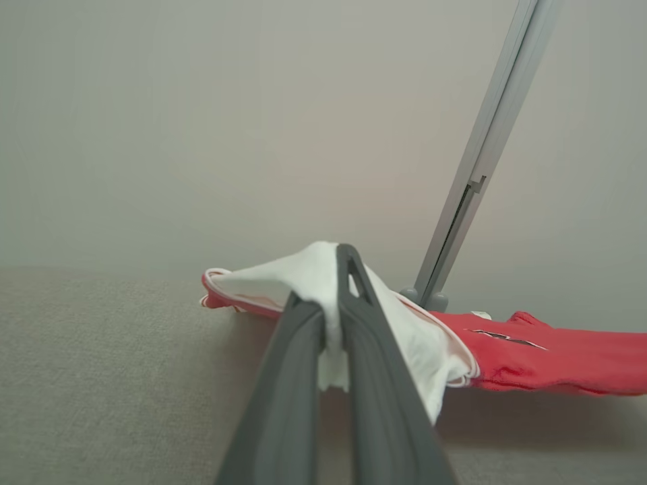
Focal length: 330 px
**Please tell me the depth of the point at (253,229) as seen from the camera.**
62.8 centimetres.

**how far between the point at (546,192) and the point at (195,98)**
65.2 centimetres.

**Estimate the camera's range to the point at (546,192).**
60.3 centimetres.

